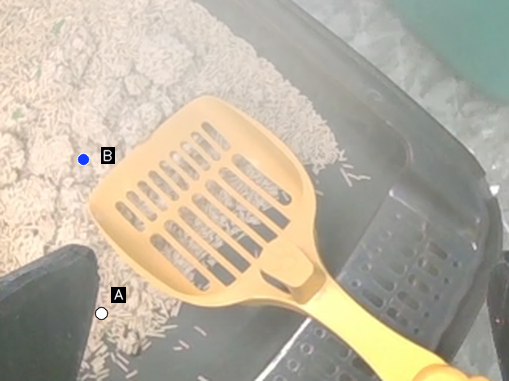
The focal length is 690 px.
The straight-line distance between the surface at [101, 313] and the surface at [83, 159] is 8.9 centimeters.
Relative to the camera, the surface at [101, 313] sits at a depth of 40.2 centimeters.
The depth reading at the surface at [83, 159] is 41.1 centimeters.
